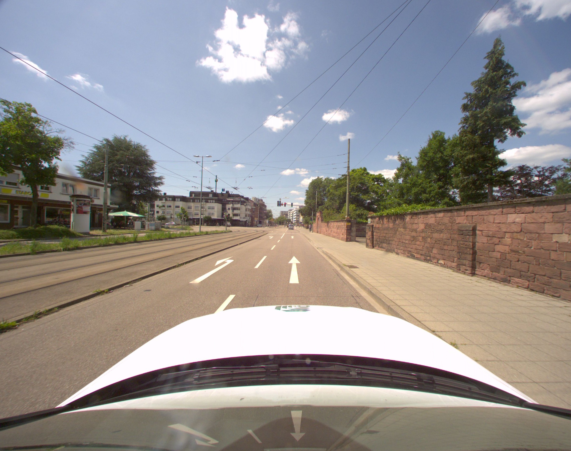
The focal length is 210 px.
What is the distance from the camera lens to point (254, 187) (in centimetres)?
2376

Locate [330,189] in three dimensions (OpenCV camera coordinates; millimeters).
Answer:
(9619, -7907, 49834)

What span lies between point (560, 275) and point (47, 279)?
38.1 feet

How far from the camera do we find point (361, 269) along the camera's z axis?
21.7 ft

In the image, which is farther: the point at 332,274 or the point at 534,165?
the point at 534,165

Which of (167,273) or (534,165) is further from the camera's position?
(534,165)

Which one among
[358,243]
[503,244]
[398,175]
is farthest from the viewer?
[398,175]

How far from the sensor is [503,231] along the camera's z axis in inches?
201

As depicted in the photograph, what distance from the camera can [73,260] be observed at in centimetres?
831

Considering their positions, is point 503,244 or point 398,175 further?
point 398,175

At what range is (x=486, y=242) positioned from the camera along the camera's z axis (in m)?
5.56

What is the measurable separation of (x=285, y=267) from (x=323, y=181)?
4945 cm

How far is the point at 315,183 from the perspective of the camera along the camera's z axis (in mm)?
54254

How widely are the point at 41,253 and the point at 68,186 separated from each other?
25.4 metres

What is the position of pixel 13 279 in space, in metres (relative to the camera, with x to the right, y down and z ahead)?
(-7.26, 1.44, 5.61)

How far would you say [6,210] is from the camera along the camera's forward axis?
23135 millimetres

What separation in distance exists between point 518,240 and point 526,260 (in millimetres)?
461

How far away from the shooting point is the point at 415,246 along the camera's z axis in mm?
8770

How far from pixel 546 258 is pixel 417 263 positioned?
363 cm

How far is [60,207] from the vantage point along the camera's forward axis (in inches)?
1103

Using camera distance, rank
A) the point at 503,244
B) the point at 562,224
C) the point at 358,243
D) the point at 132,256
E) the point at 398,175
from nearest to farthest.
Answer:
the point at 562,224, the point at 503,244, the point at 132,256, the point at 358,243, the point at 398,175

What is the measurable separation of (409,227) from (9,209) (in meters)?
38.1

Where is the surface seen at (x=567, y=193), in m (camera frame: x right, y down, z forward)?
(5.03, -0.55, 3.87)
